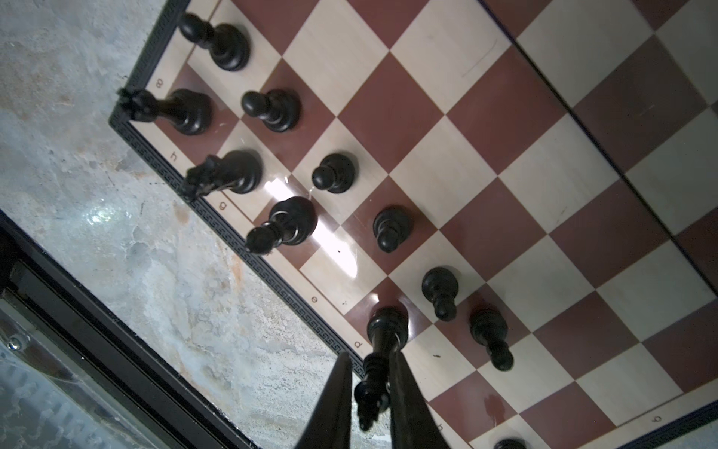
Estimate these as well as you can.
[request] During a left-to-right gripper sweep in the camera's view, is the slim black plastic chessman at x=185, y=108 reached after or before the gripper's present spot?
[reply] before
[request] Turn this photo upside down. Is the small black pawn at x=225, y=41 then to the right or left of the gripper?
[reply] right
